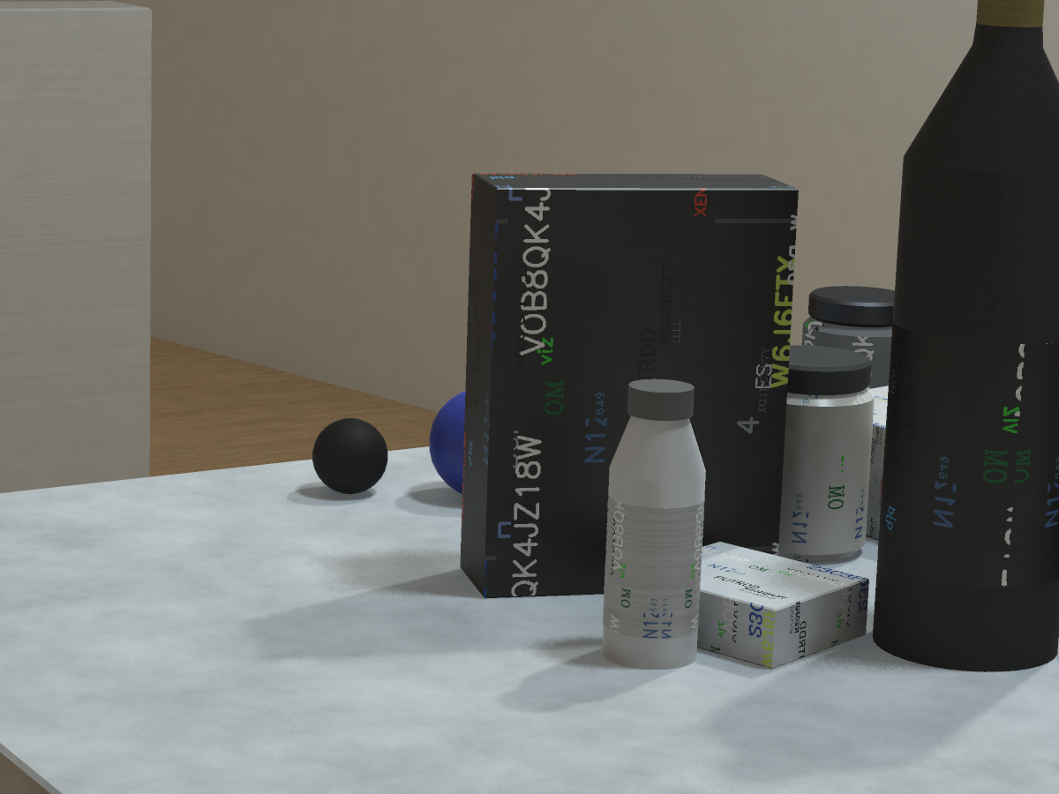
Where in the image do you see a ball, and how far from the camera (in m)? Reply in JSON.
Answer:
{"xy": [349, 455], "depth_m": 1.484}

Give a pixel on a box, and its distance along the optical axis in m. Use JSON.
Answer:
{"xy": [775, 606], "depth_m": 1.215}

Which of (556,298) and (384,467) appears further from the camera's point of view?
(384,467)

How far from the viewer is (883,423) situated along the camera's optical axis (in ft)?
4.73

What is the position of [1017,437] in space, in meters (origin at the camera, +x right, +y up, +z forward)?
(0.222, -0.018, 1.200)

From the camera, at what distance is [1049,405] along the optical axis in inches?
47.39

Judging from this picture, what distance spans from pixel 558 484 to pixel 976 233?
253 mm

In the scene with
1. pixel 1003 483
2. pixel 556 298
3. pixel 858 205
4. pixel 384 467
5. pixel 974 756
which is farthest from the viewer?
pixel 858 205

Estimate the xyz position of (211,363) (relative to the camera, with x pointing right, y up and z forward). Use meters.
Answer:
(-0.684, 0.071, 5.667)

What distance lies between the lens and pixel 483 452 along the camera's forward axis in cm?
130.6

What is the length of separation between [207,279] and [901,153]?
1927mm

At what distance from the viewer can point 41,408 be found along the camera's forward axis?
363.4 cm

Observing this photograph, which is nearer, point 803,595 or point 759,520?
point 803,595

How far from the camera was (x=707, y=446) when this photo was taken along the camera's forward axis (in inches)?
52.06

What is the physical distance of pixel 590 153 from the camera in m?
4.88

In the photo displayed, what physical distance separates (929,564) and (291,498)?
421mm

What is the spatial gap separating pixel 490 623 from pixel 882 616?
0.616 feet

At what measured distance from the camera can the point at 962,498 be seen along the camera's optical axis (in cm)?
120.8

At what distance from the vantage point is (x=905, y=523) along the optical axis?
122.7 centimetres
